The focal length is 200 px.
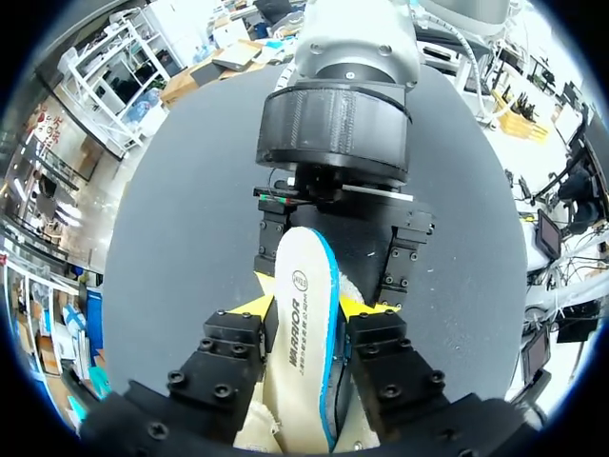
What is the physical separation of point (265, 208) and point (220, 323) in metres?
0.095

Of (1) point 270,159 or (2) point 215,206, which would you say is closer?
(1) point 270,159

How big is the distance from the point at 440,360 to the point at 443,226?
0.134 m

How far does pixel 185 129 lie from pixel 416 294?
0.466m

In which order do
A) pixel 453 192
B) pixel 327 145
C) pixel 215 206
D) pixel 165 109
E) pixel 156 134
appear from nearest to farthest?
1. pixel 327 145
2. pixel 453 192
3. pixel 215 206
4. pixel 156 134
5. pixel 165 109

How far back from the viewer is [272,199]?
0.490 feet

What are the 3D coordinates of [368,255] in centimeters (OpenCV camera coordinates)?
(5.6, 2.9, 17.5)

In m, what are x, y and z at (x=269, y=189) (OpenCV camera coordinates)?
(-0.028, -0.025, 0.150)

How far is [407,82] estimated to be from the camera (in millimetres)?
103

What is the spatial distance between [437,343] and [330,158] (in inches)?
7.36

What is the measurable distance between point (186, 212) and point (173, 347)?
0.181 m

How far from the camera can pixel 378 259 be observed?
0.172 metres

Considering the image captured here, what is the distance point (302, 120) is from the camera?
5.7cm

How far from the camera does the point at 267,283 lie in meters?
0.160

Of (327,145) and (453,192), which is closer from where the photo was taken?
(327,145)

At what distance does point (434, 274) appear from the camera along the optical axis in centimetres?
15.5

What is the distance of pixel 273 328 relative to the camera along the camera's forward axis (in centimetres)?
9.5

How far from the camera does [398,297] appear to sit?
12.6 cm

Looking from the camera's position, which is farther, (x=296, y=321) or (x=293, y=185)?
(x=293, y=185)

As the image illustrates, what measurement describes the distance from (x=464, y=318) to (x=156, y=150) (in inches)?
22.72

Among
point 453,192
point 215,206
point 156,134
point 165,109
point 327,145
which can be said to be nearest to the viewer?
point 327,145

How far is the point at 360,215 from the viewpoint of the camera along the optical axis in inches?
4.70

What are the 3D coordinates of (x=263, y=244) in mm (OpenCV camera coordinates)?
(-35, 17, 159)
